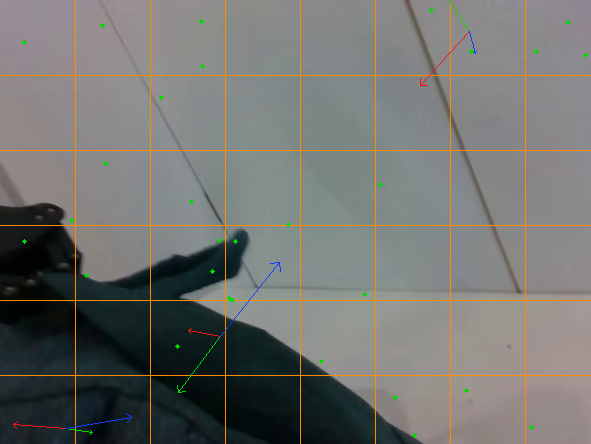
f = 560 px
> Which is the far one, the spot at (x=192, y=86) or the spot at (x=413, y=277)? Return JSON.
{"result": "spot at (x=192, y=86)"}
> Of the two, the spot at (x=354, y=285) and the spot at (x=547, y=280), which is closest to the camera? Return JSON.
{"result": "spot at (x=547, y=280)"}
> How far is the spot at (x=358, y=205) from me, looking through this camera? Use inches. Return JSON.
{"result_in": 20.8}
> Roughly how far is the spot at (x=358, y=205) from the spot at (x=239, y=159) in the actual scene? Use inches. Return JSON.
{"result_in": 6.3}
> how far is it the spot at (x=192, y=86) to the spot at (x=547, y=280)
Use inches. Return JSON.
{"result_in": 15.9}
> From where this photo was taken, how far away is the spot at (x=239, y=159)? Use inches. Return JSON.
{"result_in": 24.3}
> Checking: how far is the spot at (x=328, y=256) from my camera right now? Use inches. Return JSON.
{"result_in": 23.7}
